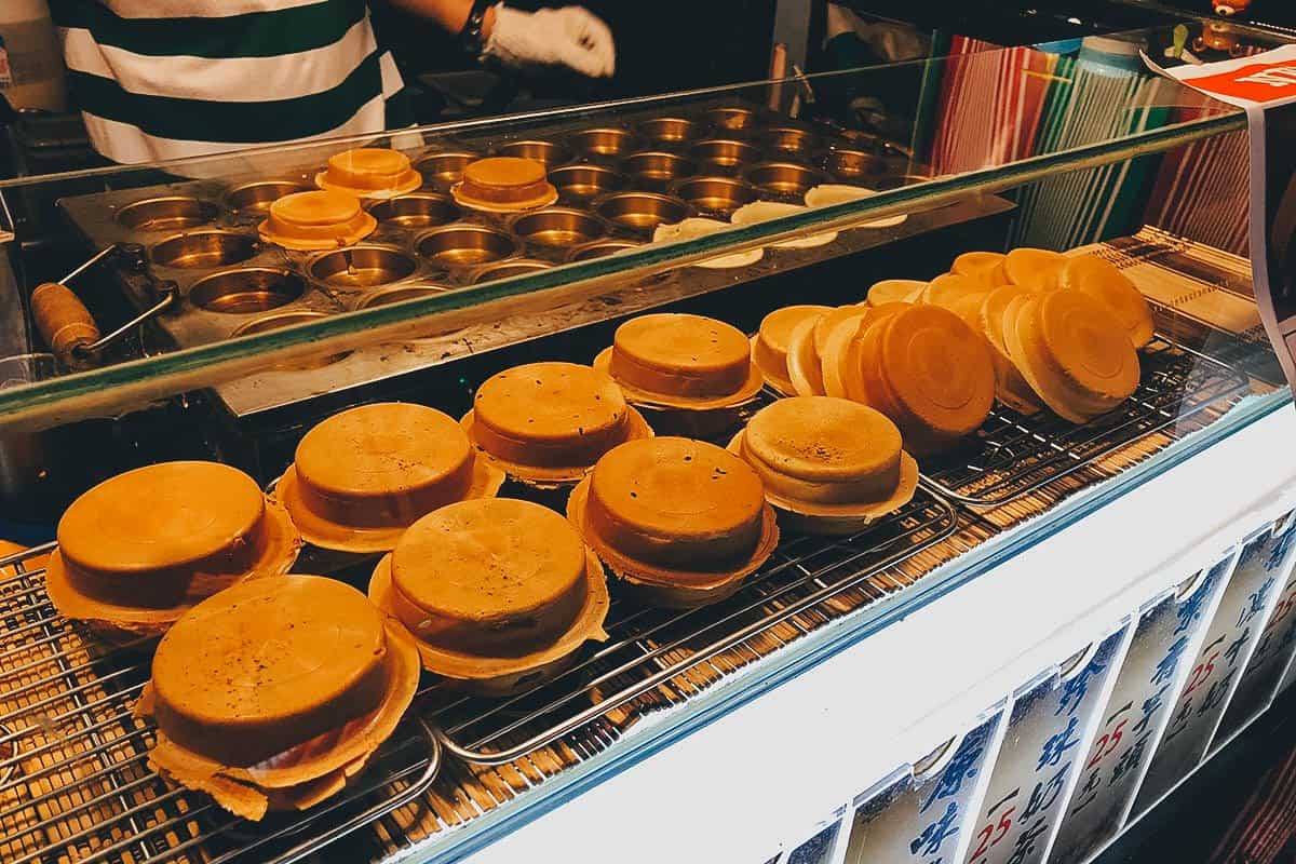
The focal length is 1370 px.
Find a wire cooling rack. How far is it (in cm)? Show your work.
Pixel: (688, 637)
Endpoints: (447, 746), (953, 513)
Apparent size = √((953 − 447)² + (746 − 513)²) = 557 px
True size ≈ 21.0 cm
Depth = focal length × true size / apparent size = 1370 × 21.0 / 557 = 51.7 cm
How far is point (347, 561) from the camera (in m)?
0.52
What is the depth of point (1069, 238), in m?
0.84
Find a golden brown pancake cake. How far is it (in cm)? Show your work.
Pixel: (277, 692)
Endpoints: (149, 752), (408, 637)
Apparent size = √((408 − 149)² + (752 − 637)²) = 283 px
True size ≈ 9.1 cm
Depth = focal length × true size / apparent size = 1370 × 9.1 / 283 = 44.1 cm
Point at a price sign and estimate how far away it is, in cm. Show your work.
Pixel: (1214, 669)
Endpoints: (1142, 811), (1271, 531)
Apparent size = √((1271 − 1142)² + (811 − 531)²) = 308 px
True size ≈ 16.4 cm
Depth = focal length × true size / apparent size = 1370 × 16.4 / 308 = 72.9 cm
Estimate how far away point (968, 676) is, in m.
0.53
